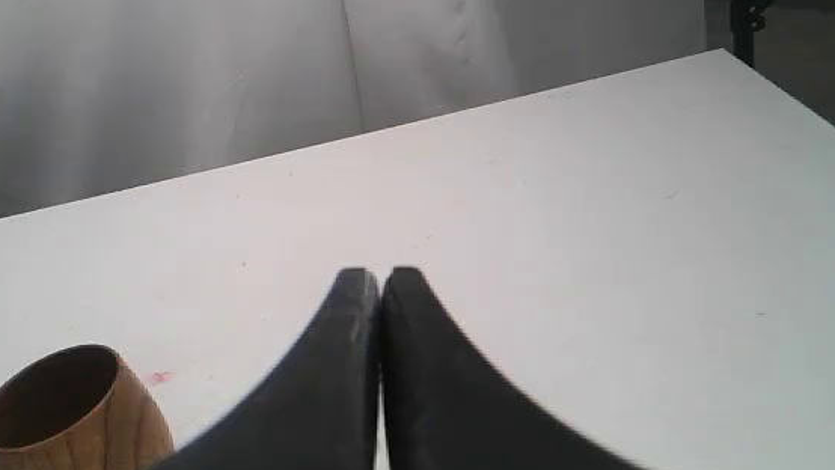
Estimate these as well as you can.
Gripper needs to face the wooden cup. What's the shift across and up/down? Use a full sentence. The gripper is lined up with the wooden cup once it moves 12.4 centimeters left and 15.3 centimeters down.
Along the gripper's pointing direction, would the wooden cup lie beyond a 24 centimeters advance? no
